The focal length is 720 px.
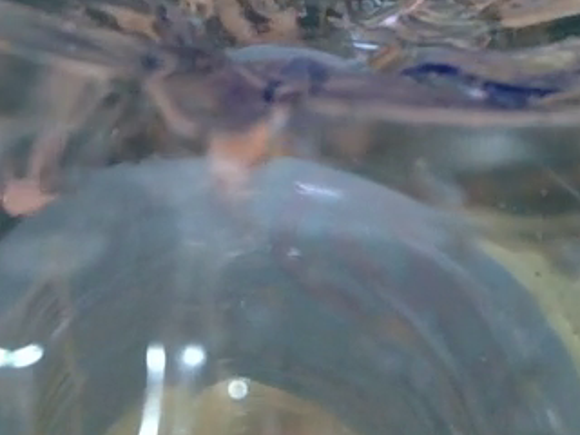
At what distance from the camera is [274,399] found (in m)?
0.11

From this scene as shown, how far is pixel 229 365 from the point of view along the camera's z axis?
0.11 metres

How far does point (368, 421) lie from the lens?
0.370 feet

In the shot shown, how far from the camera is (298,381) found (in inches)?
4.48

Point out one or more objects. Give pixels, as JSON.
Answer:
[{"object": "clear bottle", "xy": [236, 174]}]
